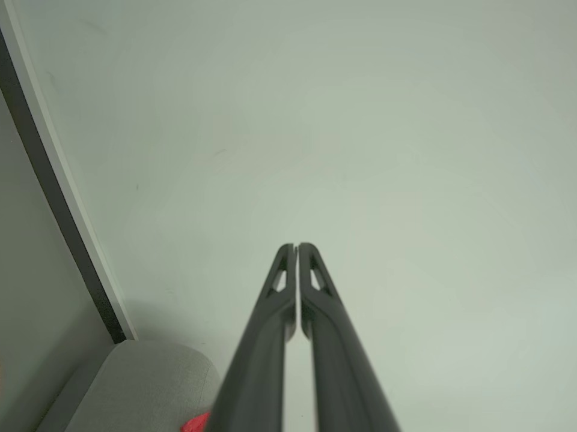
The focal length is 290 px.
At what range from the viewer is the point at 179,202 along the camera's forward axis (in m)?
0.615

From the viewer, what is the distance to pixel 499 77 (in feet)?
1.627

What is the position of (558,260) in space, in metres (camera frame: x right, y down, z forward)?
(0.638, 0.105, 0.665)

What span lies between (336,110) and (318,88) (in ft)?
0.157

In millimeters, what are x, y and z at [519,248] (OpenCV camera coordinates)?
(531, 74, 655)

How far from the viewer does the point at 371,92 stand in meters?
0.514

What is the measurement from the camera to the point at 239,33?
0.474 metres

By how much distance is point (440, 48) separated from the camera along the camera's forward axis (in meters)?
0.479

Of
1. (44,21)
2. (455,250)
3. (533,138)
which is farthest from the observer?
(455,250)

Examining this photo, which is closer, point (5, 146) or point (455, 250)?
point (5, 146)

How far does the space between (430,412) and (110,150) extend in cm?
125.7

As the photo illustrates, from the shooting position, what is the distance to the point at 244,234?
65.2cm

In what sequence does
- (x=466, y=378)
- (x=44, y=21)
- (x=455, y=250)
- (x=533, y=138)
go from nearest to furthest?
(x=44, y=21) < (x=533, y=138) < (x=455, y=250) < (x=466, y=378)

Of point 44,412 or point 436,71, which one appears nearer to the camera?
point 436,71

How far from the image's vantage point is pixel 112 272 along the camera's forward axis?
2.322 feet

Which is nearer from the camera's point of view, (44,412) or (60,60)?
(60,60)

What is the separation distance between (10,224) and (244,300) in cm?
49.9

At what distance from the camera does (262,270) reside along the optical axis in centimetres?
69.9

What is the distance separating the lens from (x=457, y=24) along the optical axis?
18.24 inches

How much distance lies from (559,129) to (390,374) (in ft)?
2.526

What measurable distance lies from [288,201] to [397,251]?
0.918 feet

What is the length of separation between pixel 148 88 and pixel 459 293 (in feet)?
2.695

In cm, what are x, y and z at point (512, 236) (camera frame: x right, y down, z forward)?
(50.3, 4.5, 64.1)
